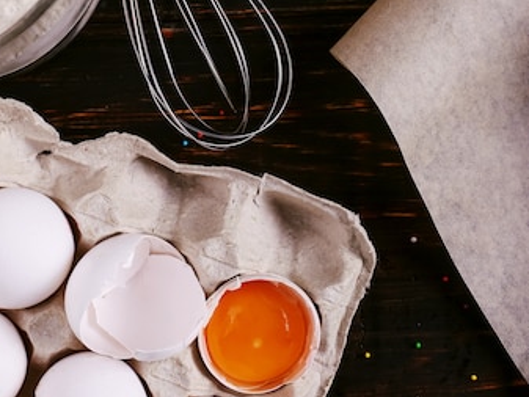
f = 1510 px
### need width of the egg yolk at (258, 335)
(1) 3.2 inches
(2) 6.5 inches
(3) 1.6 inches
(4) 13.2 inches
3

### need width of the cracked eggshell at (134, 298)
(1) 1.7 inches
(2) 0.8 inches
(3) 0.4 inches
1

### Find the depth of the whisk wire loop at (146, 22).
(1) 58.0 inches
(2) 36.4 inches
(3) 22.9 inches
(4) 92.5 inches
3

